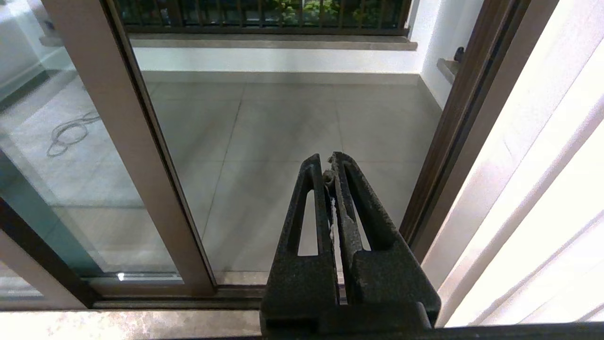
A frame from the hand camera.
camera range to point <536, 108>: 0.44 m
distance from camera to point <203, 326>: 0.94 m
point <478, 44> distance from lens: 0.49 m
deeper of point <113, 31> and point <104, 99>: point <104, 99>
